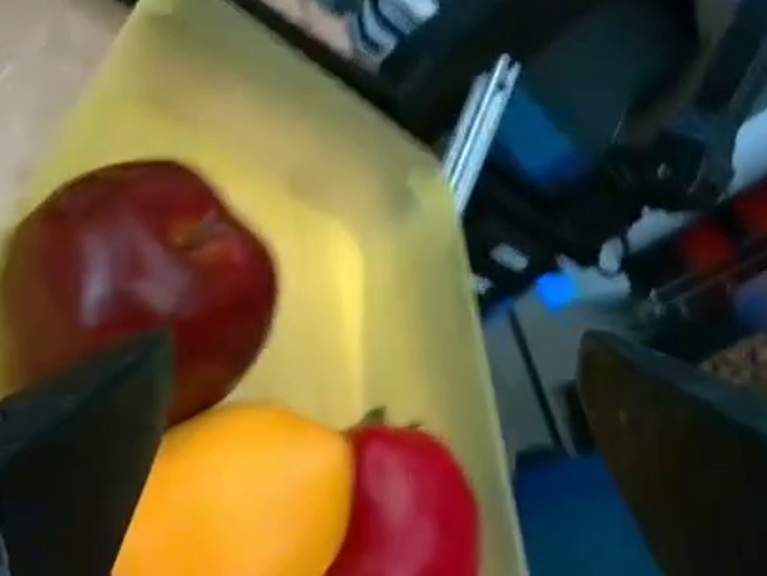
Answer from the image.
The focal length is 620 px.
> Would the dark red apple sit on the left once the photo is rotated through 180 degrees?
No
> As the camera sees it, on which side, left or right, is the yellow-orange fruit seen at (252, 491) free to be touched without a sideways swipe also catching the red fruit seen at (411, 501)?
Left
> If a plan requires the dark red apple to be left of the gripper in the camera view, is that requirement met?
Yes
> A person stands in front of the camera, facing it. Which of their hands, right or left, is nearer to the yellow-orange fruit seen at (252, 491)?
Right
